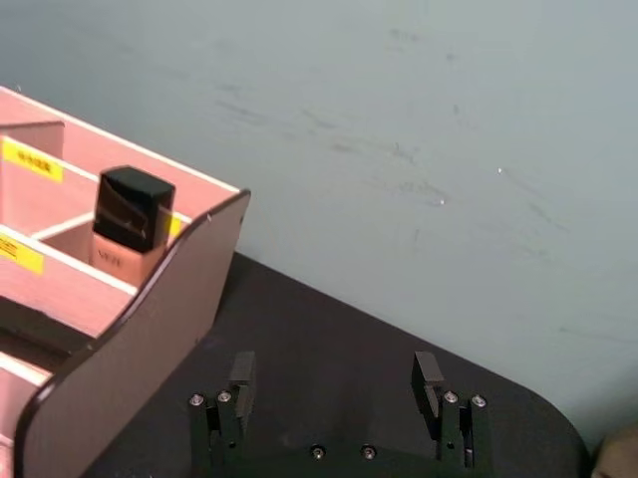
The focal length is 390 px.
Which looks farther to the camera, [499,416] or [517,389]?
[517,389]

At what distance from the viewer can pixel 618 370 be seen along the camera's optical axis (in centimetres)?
43.2

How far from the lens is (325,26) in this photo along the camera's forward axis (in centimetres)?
39.1

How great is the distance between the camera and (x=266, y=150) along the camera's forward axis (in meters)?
0.451

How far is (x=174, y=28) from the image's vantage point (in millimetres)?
433

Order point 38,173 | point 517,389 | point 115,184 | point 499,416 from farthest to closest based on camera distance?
point 517,389 → point 499,416 → point 38,173 → point 115,184

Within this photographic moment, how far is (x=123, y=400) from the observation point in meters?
0.232

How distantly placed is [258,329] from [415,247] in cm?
19.5

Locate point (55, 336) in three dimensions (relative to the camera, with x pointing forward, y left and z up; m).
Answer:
(0.217, 0.145, -0.054)

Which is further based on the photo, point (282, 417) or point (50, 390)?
point (282, 417)

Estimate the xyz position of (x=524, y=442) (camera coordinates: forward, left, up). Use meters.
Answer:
(0.371, -0.199, -0.194)

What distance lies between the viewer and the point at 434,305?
1.513 ft

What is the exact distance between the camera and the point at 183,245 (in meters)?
0.223

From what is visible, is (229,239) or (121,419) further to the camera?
(229,239)

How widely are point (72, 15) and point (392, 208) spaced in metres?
0.440

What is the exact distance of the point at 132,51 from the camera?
45.5cm

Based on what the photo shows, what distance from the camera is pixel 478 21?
0.354 metres

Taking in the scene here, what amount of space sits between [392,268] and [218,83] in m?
0.290

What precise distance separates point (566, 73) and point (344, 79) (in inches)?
8.04

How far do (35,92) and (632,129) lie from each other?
680mm

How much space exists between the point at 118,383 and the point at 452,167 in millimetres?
349

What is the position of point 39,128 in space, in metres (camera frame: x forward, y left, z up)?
(0.296, 0.210, 0.084)

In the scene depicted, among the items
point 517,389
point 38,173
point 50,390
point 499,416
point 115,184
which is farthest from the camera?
point 517,389
